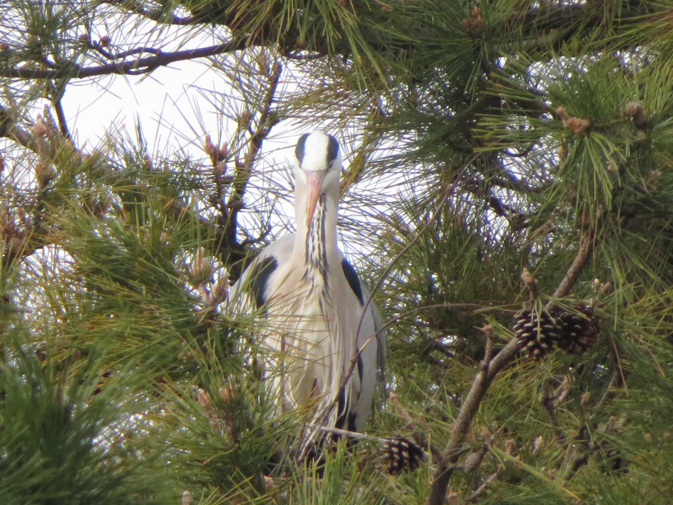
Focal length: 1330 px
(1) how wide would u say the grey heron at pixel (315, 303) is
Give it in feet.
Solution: About 0.6 ft across.
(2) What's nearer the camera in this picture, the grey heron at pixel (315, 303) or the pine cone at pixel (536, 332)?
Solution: The pine cone is nearer the lens.
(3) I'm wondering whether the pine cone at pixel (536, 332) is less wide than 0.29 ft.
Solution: yep
